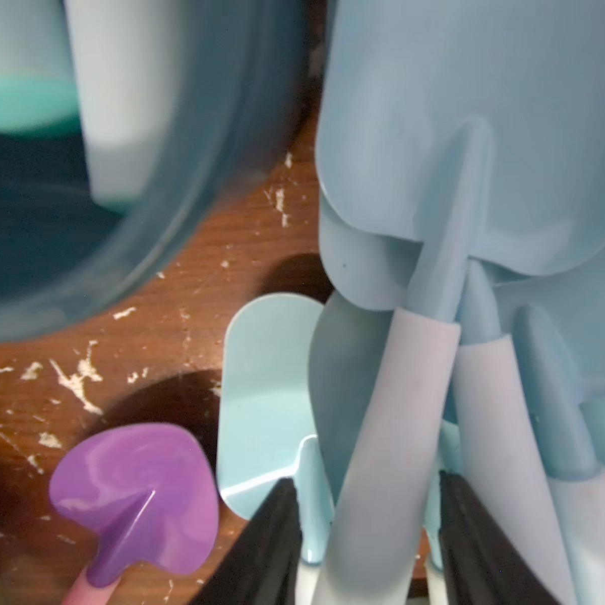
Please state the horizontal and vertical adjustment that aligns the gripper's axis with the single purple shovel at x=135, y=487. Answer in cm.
10.0 left; 4.9 down
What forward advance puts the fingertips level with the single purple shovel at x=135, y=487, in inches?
1.5
